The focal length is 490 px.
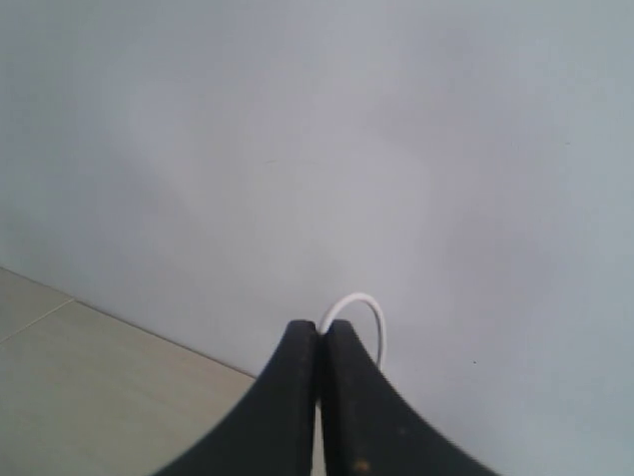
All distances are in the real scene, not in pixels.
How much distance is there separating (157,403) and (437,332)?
438mm

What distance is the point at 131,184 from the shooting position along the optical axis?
0.730 meters

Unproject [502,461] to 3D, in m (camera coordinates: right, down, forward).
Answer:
(0.211, 0.254, 0.578)

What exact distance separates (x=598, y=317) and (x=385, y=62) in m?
0.294

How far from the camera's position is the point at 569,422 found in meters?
0.506

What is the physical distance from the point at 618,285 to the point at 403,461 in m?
0.430

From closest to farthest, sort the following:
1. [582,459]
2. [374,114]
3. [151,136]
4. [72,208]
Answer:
[374,114] < [582,459] < [151,136] < [72,208]

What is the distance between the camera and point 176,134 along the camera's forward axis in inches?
24.83

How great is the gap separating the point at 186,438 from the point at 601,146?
60.1cm

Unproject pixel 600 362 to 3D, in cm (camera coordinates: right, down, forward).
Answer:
(25.9, 11.3, 45.9)

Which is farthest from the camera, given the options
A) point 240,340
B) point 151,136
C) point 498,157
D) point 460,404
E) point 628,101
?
point 240,340

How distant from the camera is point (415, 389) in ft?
1.977

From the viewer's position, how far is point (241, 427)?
0.244ft

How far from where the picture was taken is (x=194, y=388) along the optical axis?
76.4cm

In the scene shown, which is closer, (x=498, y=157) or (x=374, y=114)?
(x=498, y=157)

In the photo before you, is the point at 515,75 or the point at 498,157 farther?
the point at 498,157

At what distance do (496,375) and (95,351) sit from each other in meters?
0.652

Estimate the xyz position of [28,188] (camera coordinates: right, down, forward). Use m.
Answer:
(-0.527, -0.090, 0.908)

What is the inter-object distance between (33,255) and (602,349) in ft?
3.287

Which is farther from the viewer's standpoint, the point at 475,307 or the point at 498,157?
the point at 475,307

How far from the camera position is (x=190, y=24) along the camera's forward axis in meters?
0.538

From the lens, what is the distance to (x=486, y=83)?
405 mm

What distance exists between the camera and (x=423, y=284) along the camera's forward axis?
528 millimetres
